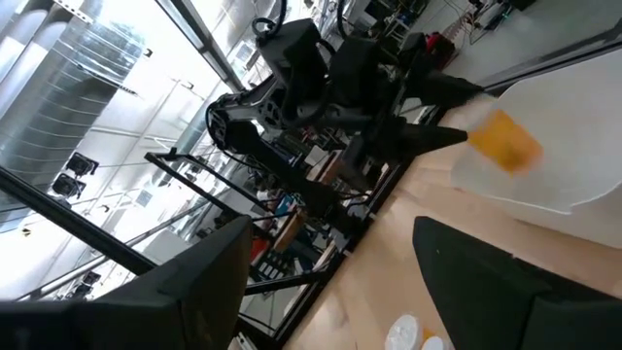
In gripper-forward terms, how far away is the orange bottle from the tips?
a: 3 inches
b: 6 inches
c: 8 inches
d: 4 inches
c: 8 inches
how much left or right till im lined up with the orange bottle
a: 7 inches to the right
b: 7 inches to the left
a: 7 inches to the right
